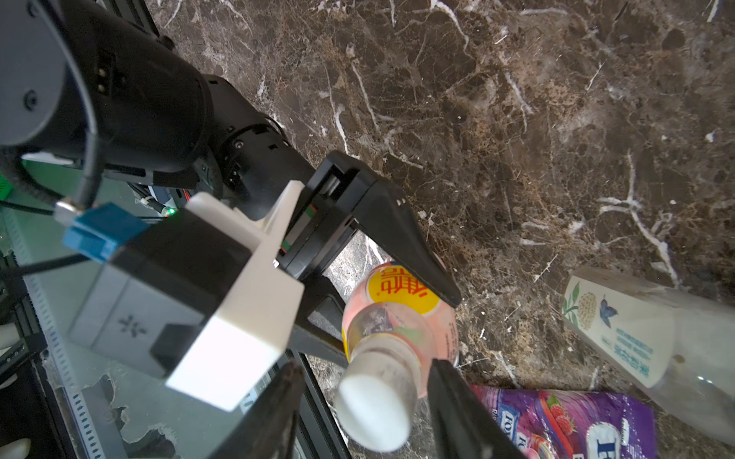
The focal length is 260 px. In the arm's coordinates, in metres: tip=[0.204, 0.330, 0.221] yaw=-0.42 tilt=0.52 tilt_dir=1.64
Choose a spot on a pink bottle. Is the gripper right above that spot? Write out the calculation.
Pink bottle: pixel (399, 326)
Spot straight below the gripper: (415, 273)
Offset right in the picture ≈ 0.007 m (as if seen from straight overhead; perspective puts the point's pixel left of the landing spot)
Offset up in the picture ≈ 0.007 m (as if seen from straight overhead; perspective puts the point's pixel below the landing spot)
Picture right, in the arm's axes = (cos(yaw), sin(yaw)) = (cos(-0.42), sin(-0.42)) = (0.913, -0.408)
Picture up, in the arm's axes = (-sin(yaw), cos(yaw)) = (0.408, 0.913)
Move = offset right × picture right + offset up × picture up = 0.007 × (0.913, -0.408) + 0.007 × (0.408, 0.913) = (0.009, 0.004) m
Goal = tip + move = (0.204, 0.330) + (0.009, 0.004) = (0.213, 0.334) m
Length of the move = √(0.009² + 0.004²) = 0.010 m
Lined up (within 0.02 m)? 0.010 < 0.02, so yes
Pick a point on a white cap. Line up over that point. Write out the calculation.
White cap: pixel (376, 397)
Spot straight below the gripper: (415, 273)
Offset right in the picture ≈ 0.002 m
Offset up in the picture ≈ -0.010 m
Picture right, in the arm's axes = (cos(yaw), sin(yaw)) = (cos(-0.42), sin(-0.42)) = (0.913, -0.408)
Picture up, in the arm's axes = (-sin(yaw), cos(yaw)) = (0.408, 0.913)
Move = offset right × picture right + offset up × picture up = 0.002 × (0.913, -0.408) + (-0.010) × (0.408, 0.913) = (-0.002, -0.010) m
Goal = tip + move = (0.204, 0.330) + (-0.002, -0.010) = (0.202, 0.320) m
Length of the move = √((-0.002)² + (-0.010)²) = 0.010 m
Lined up before moving (within 0.02 m)? 0.010 < 0.02, so yes
